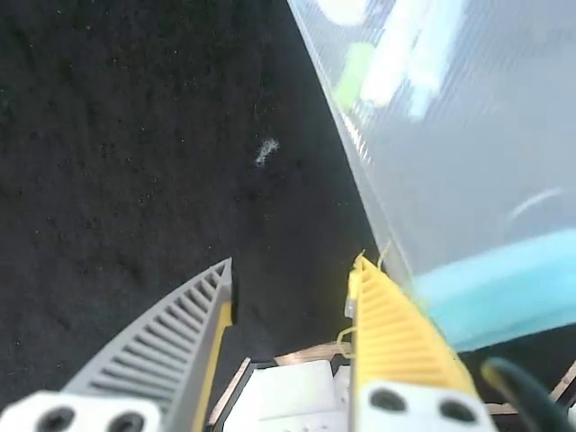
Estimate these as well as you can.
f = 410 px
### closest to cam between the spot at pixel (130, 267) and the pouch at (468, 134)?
pouch at (468, 134)

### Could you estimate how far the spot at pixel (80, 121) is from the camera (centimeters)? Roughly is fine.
24

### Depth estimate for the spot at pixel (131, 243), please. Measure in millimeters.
250

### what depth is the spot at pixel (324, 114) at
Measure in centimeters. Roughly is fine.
23

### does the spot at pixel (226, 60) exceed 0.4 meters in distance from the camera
no

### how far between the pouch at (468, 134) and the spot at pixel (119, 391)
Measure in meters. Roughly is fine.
0.19

